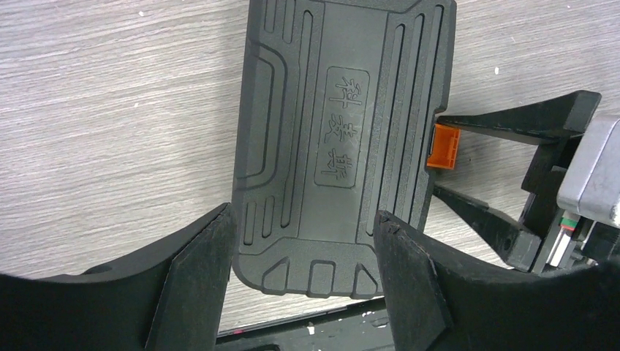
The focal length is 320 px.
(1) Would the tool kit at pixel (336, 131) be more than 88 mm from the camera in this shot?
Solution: yes
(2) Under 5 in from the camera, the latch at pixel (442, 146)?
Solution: no
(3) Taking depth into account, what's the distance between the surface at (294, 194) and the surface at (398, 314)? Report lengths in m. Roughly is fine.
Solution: 0.12
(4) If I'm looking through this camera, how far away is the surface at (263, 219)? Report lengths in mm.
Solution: 217
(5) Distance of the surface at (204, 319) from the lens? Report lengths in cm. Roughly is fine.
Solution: 11
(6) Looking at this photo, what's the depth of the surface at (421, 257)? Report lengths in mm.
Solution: 86
